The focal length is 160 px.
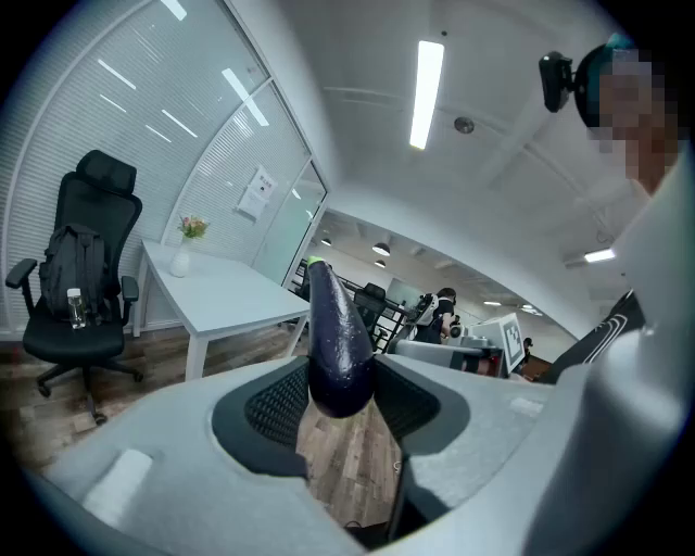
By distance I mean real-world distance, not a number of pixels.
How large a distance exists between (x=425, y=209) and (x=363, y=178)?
1344mm

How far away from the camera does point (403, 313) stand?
8.653 feet

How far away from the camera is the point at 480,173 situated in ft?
6.716

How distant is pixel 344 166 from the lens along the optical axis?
285.5 centimetres

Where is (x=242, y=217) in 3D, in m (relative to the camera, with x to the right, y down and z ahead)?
(-1.041, -0.585, 1.439)

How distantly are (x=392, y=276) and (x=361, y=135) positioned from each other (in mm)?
3789

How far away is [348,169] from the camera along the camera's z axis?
9.945 ft

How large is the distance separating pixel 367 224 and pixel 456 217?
1.708 m

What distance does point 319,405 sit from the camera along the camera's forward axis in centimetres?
8.5

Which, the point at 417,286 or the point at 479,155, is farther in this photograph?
the point at 417,286

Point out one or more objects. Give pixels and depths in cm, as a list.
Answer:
- eggplant (333, 338): 9.8 cm

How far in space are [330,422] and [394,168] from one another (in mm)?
4031

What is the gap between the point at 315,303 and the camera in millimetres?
117

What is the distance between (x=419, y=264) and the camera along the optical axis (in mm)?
4945

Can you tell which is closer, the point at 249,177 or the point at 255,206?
the point at 249,177

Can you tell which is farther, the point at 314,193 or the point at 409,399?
the point at 314,193

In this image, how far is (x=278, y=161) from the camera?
4.895ft

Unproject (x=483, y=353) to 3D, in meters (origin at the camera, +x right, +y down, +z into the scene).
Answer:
(0.153, 0.087, 0.140)
